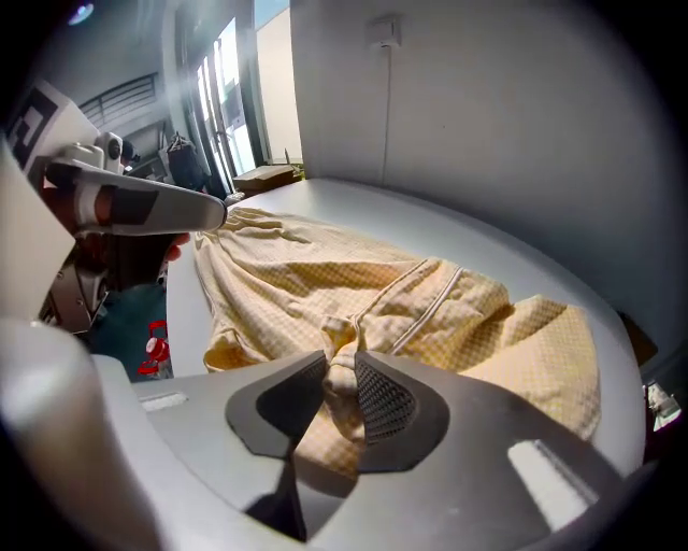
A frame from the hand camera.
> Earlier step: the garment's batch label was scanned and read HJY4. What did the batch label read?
HJY4
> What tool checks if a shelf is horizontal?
A spirit level
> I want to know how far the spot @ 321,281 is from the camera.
19.3 centimeters.
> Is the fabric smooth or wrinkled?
The fabric is wrinkled.
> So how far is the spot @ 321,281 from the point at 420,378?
14.9 centimeters.
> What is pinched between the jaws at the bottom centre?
It is a piece of yellow and white checked fabric.
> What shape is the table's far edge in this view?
Curved
